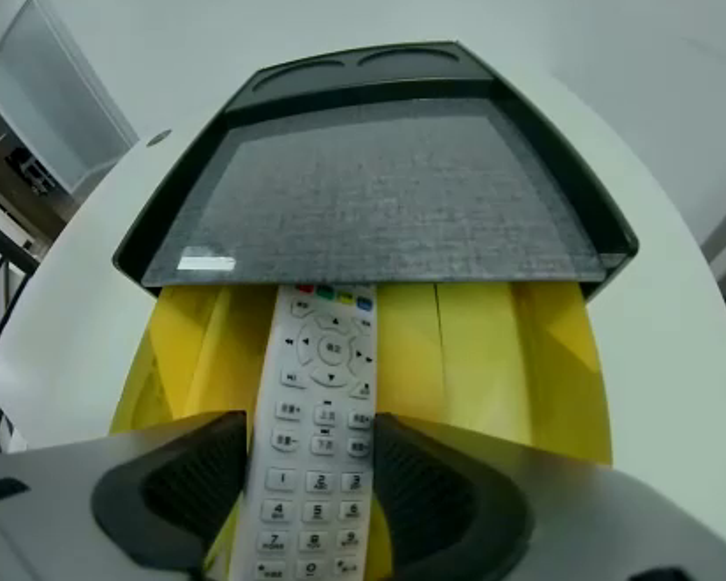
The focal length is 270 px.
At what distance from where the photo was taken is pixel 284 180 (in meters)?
0.136

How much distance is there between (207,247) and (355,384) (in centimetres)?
9.5

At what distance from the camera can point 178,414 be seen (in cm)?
11.6

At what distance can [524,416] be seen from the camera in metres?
0.117

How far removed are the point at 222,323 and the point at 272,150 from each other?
116 mm

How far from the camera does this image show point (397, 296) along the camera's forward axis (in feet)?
0.509

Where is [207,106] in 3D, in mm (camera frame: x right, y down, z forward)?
(-294, -371, 404)

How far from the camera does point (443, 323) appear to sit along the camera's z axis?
0.145m

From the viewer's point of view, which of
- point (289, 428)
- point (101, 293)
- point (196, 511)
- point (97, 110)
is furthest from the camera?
point (97, 110)

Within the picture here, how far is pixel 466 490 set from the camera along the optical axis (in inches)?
2.15

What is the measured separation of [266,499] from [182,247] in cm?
12.4

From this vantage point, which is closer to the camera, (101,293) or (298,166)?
(298,166)

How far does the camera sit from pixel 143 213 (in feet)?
0.362

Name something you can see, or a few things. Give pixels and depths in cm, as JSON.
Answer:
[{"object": "lid", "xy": [376, 199], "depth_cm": 12.1}, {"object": "container", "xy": [499, 351], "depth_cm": 13.4}]

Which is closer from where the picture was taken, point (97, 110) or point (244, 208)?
point (244, 208)

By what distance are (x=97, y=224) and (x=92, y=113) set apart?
3.375 meters

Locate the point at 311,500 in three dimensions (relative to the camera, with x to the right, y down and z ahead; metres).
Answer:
(-0.017, 0.081, 0.086)

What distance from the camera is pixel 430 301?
152 millimetres
